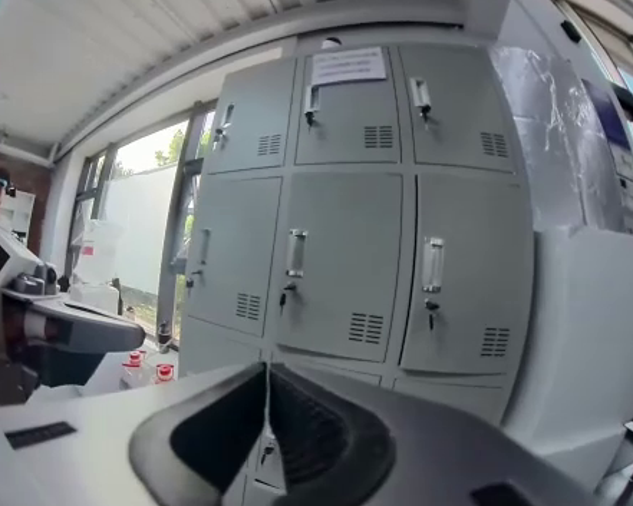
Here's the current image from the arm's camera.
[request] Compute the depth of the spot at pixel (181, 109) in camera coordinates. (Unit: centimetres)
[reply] 169.3 centimeters
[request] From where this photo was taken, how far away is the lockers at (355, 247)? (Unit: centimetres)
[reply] 48.3 centimeters
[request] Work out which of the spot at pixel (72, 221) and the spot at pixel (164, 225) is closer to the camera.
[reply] The spot at pixel (164, 225)
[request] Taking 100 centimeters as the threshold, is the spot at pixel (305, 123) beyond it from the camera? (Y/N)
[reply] N
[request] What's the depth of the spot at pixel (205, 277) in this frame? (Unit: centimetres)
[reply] 56.0 centimeters
